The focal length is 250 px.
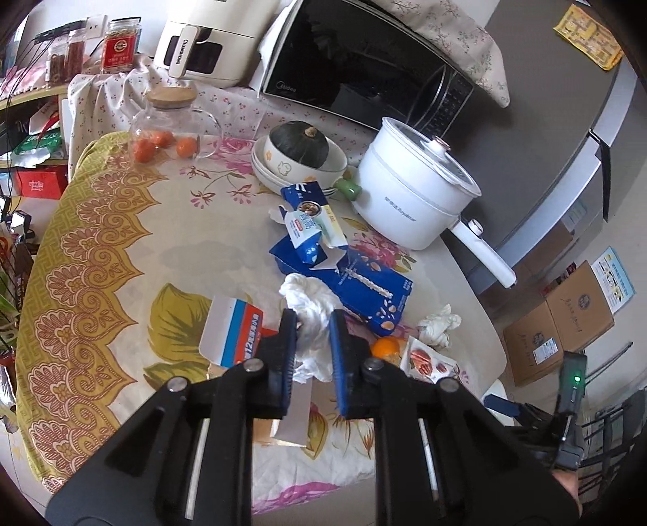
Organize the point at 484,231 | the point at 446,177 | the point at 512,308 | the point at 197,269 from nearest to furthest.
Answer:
the point at 197,269
the point at 446,177
the point at 484,231
the point at 512,308

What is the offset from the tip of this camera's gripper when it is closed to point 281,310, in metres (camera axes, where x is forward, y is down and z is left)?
(0.148, 0.029, 0.036)

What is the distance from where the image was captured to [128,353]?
0.569ft

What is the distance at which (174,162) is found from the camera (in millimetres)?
364

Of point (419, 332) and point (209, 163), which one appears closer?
point (419, 332)

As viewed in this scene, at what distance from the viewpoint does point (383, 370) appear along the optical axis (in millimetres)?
74

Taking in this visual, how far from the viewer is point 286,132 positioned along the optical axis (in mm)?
360

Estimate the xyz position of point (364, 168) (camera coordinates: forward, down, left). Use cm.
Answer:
(42.8, -15.7, -9.5)

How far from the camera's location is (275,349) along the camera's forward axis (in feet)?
0.284

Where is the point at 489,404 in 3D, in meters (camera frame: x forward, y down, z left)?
(0.217, 0.195, -0.230)

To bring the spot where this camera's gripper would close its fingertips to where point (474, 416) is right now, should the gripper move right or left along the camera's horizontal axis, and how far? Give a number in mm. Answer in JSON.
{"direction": "right", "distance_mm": 46}

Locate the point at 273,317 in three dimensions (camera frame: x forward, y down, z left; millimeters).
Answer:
(269, 69, 44)

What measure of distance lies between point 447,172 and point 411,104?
26.0 cm

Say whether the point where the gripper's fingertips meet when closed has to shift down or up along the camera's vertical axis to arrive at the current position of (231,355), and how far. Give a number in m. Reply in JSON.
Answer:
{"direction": "down", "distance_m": 0.047}

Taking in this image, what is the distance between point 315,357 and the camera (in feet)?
0.404

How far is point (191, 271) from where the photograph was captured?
261 millimetres

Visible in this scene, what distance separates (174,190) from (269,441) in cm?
34.8

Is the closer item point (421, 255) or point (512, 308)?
point (421, 255)

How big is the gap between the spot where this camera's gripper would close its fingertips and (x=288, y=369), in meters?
0.054

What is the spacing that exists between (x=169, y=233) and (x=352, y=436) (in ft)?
1.048

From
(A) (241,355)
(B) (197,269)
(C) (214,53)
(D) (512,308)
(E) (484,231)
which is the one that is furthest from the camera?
(D) (512,308)

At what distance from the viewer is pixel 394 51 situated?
35.1cm

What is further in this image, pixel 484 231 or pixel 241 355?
pixel 484 231

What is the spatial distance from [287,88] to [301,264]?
1.140 ft

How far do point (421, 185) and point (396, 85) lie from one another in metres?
0.261

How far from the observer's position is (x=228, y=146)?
44.7 centimetres

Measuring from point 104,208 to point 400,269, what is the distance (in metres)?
0.479
